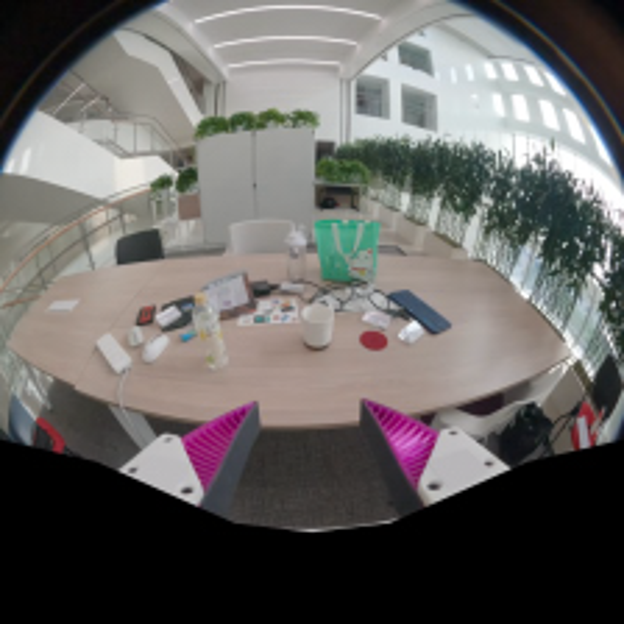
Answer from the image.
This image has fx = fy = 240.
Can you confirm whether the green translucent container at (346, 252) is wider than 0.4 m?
No
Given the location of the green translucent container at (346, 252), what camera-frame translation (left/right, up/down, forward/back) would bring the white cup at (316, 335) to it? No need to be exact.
Right by 0.13 m, up by 0.31 m and forward by 0.30 m
